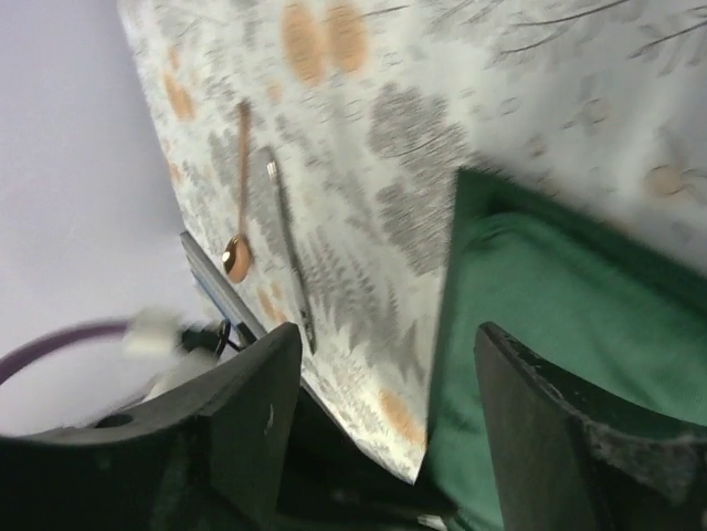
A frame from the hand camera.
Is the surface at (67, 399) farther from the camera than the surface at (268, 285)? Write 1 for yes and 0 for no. 1
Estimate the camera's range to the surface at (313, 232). Approximately 0.324 m.
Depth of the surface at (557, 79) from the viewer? Approximately 0.132 m.
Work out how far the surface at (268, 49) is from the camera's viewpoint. Approximately 0.271 m.
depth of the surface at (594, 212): Approximately 0.138 m.
